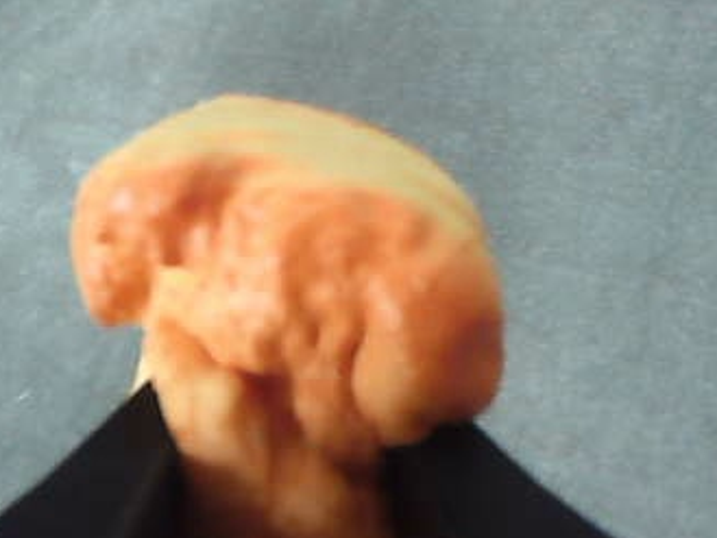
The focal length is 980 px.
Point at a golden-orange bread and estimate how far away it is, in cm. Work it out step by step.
Position in the image: (299, 264)
Edges: (166, 417), (494, 270)
Apparent span = √((494 − 166)² + (417 − 270)²) = 359 px
True span ≈ 3.5 cm
Depth = focal length × true span ÷ apparent span = 980 × 3.5 ÷ 359 = 9.6 cm
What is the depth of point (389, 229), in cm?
8.9
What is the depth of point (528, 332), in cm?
29.0
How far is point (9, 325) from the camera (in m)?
0.42
